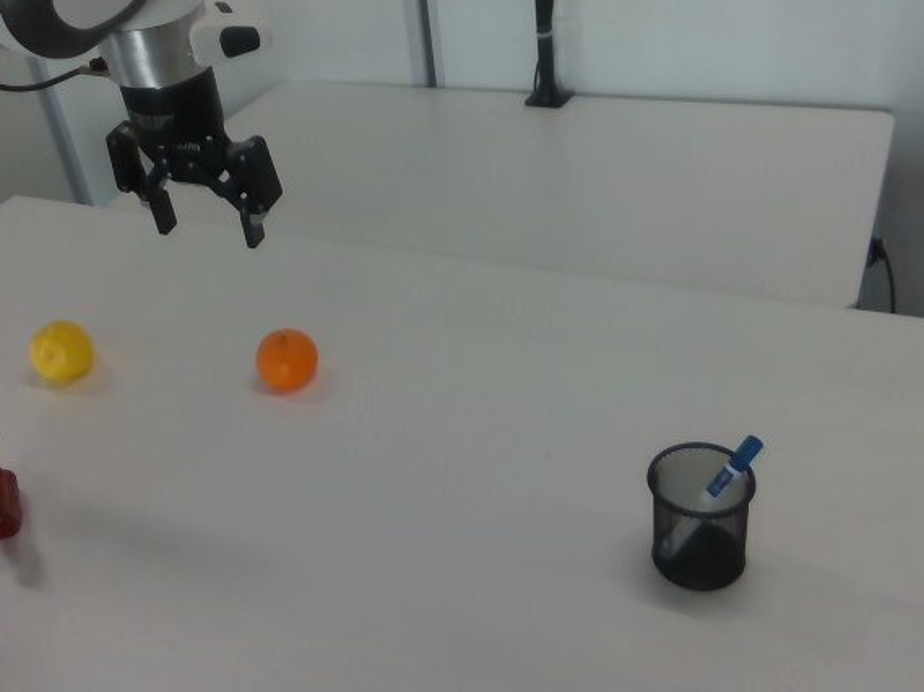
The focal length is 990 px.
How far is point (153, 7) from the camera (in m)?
0.722
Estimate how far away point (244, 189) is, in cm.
85.8
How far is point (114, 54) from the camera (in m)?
0.745
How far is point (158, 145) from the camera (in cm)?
79.8
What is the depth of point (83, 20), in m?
0.655
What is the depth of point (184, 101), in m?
0.777
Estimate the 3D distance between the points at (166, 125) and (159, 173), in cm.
7.2
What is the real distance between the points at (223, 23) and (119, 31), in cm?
7.9
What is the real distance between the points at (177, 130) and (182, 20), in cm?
9.1
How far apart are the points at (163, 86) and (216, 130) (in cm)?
5.9
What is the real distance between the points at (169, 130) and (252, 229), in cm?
12.0
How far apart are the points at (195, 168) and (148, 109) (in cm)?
6.7
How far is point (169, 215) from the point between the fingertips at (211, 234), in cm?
4.6
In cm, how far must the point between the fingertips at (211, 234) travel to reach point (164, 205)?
5.0
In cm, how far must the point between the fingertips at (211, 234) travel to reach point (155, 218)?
5.3
